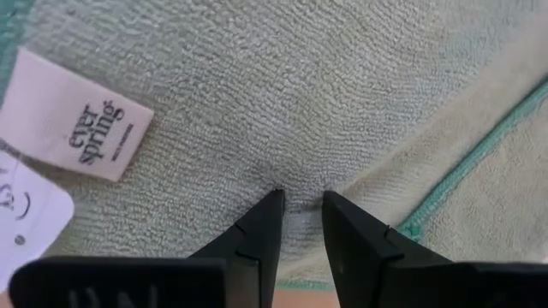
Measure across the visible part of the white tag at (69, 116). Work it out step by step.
Physical size: about 2.6 cm
Opposite edges: (47, 162), (88, 79)
Size in the image = sqrt((88 - 47)^2 + (162 - 79)^2) = 93 px
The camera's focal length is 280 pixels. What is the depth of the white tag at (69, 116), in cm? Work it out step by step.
Depth = focal length * physical size / size in the image = 280 * 2.6 / 93 = 7.8 cm
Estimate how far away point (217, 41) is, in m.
0.077
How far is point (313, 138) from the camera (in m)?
0.099
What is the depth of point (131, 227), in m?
0.091
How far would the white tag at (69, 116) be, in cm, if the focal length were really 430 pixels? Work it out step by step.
Depth = focal length * physical size / size in the image = 430 * 2.6 / 93 = 12.0 cm
